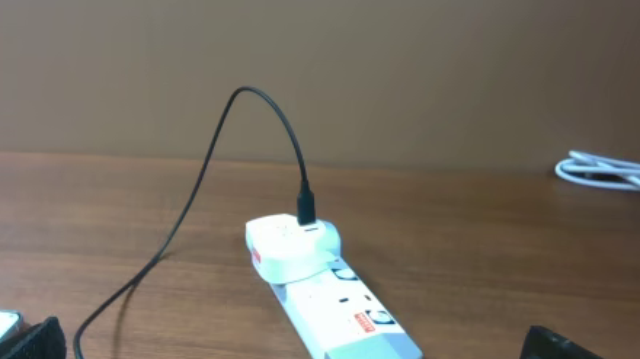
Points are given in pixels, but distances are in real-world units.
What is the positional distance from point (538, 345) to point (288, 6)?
535 mm

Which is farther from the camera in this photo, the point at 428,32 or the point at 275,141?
the point at 275,141

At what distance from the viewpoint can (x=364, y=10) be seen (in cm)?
56.4

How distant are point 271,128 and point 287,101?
44 mm

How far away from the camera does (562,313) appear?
1.304 ft

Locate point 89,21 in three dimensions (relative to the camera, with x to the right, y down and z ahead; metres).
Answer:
(-0.289, -0.199, 0.570)

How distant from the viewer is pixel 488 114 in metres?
0.62

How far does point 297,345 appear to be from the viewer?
1.138 feet

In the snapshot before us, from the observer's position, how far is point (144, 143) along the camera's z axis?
0.64 meters

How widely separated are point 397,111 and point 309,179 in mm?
146

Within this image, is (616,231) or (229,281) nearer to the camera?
(229,281)

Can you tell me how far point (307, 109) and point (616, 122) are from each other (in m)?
0.40

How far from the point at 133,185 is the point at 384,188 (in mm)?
309

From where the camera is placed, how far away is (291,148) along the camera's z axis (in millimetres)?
645

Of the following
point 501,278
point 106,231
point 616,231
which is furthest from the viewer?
point 616,231

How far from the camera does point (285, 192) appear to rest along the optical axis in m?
0.57

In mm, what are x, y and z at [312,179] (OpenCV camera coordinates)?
(-11, 0, 607)

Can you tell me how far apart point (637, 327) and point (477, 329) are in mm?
130

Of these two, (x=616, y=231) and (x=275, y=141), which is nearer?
(x=616, y=231)

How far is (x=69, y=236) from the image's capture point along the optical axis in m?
0.46

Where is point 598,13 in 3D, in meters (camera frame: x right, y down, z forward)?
(0.323, -0.193, 0.563)

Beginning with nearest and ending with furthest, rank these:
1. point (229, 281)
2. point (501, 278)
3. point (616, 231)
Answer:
point (229, 281) < point (501, 278) < point (616, 231)

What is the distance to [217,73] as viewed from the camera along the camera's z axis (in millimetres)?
600
